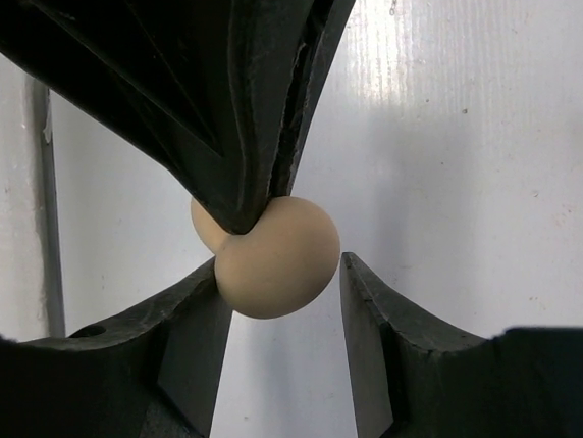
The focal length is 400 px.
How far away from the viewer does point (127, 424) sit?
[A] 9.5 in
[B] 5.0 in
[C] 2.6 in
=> [C] 2.6 in
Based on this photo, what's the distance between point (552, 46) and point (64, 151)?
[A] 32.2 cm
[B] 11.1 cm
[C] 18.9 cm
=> [A] 32.2 cm
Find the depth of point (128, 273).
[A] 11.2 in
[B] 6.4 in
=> [A] 11.2 in
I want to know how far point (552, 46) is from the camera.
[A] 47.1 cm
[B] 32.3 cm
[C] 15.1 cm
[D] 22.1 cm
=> [D] 22.1 cm
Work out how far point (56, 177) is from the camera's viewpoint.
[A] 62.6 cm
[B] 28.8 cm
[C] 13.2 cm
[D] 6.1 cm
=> [B] 28.8 cm
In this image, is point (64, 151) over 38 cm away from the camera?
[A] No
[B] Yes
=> [A] No
